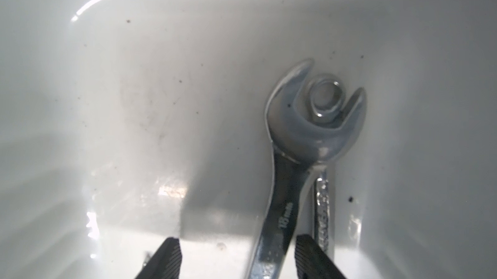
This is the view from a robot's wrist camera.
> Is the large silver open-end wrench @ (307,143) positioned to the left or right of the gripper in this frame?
right
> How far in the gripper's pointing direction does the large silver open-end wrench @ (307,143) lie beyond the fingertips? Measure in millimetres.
12mm
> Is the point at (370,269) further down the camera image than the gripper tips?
yes
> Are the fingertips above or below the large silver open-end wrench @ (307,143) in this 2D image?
below
